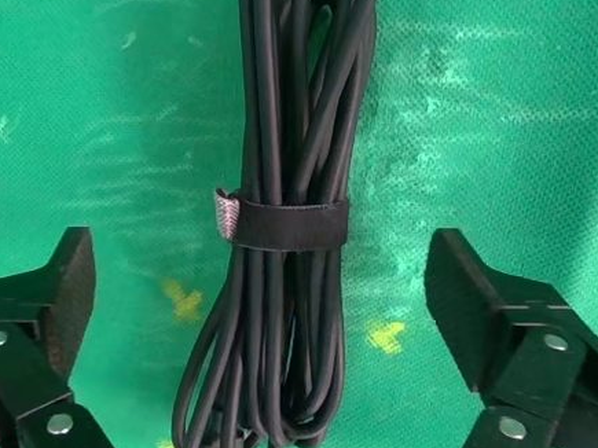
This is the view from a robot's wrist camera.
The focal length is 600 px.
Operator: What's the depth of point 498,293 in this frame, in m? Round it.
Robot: 0.13
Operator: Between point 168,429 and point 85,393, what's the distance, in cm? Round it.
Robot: 3
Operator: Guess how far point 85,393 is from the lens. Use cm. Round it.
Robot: 20
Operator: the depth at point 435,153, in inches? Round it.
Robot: 7
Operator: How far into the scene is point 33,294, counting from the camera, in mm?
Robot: 122
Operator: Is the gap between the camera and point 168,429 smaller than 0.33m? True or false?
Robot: True.
